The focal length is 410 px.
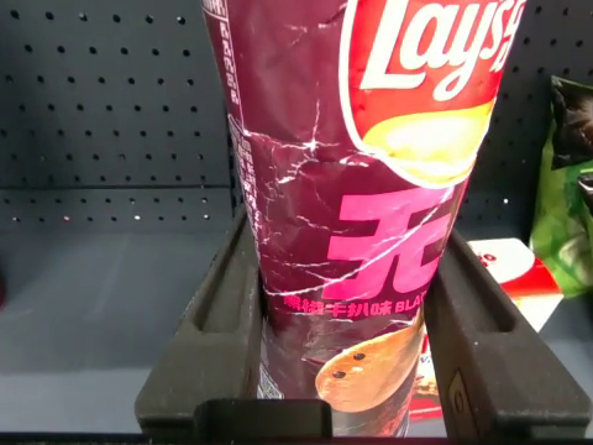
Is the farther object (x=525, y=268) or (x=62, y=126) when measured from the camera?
(x=62, y=126)

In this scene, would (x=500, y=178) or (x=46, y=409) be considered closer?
(x=46, y=409)

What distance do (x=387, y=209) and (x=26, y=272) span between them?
43.6cm

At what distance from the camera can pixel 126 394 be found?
315 mm

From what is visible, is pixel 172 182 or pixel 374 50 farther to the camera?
pixel 172 182

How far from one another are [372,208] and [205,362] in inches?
1.57

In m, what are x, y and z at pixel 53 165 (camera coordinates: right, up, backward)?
(-0.231, 0.055, -0.394)

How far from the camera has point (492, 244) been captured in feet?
0.785

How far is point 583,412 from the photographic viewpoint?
0.062 meters

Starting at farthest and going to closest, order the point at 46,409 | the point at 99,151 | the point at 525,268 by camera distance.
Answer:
the point at 99,151, the point at 46,409, the point at 525,268

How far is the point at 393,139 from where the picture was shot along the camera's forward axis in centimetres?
6.2

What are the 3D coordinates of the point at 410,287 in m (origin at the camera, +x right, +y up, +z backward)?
(0.024, -0.014, -0.087)

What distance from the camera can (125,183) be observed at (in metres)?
0.409

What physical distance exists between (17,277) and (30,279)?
0.043 feet

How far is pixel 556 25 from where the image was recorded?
0.333 m

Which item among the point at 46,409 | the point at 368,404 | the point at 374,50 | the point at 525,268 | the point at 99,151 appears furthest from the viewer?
the point at 99,151

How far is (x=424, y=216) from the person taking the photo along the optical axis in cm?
7.3

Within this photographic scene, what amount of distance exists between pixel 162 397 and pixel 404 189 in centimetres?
5.2

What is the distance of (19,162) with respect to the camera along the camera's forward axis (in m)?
0.392

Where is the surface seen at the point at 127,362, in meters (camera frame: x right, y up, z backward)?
(-0.137, -0.114, -0.335)

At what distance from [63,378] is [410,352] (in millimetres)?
317

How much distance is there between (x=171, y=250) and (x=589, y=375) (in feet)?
1.316

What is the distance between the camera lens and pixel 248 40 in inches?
2.25
